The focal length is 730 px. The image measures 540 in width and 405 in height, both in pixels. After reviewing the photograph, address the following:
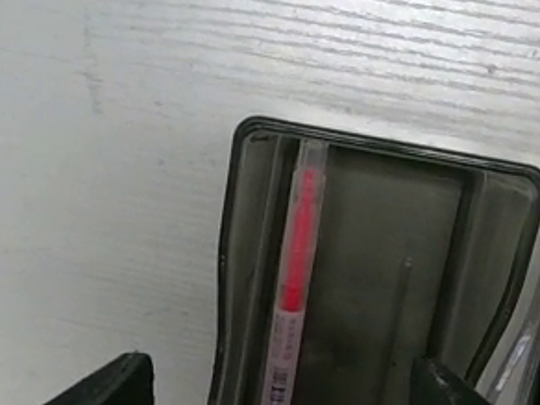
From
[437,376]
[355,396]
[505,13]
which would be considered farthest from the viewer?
[355,396]

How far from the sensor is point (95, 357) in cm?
27.0

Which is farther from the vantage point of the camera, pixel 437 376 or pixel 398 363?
pixel 398 363

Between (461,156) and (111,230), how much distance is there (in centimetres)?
12.4

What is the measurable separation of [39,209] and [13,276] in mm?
28

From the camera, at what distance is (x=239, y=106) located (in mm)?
252

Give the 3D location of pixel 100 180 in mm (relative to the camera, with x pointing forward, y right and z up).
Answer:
(261, -59, 7)

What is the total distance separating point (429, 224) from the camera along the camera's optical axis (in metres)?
0.248

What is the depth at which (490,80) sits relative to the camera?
9.45 inches

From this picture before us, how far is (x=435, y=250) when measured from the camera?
24.9 centimetres

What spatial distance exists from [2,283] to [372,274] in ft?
0.447

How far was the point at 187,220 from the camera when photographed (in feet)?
0.849

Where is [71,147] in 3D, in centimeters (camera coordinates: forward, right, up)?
(26.1, -6.9, 1.9)

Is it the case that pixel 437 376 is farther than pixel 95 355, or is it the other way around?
pixel 95 355

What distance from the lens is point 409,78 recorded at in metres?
0.243

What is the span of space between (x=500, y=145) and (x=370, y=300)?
0.068 meters

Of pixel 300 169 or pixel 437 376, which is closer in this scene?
pixel 437 376

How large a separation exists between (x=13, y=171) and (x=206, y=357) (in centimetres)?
9.6

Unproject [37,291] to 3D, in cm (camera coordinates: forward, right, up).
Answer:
(27.0, -8.5, -3.3)

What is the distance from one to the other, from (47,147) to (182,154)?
0.158 ft

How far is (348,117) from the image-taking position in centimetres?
24.7

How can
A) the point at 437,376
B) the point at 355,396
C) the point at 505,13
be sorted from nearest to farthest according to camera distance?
1. the point at 437,376
2. the point at 505,13
3. the point at 355,396

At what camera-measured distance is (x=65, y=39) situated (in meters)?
0.256
